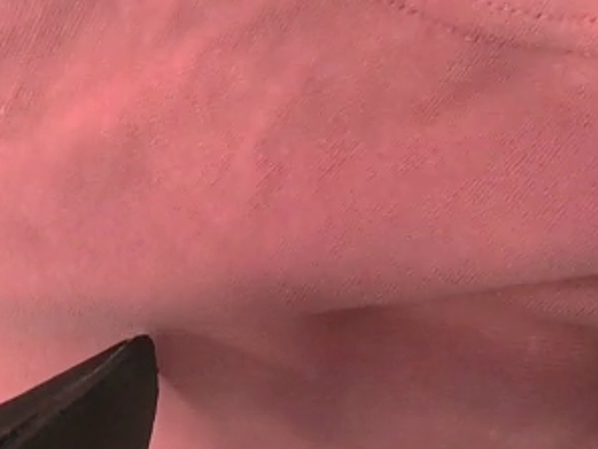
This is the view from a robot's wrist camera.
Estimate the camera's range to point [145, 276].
That's 0.158 m.
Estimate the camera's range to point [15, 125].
That's 0.153 m.
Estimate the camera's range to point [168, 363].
That's 0.163 m.
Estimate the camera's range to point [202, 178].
That's 0.149 m.
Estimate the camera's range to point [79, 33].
That's 0.145 m.
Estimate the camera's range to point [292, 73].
That's 0.140 m.
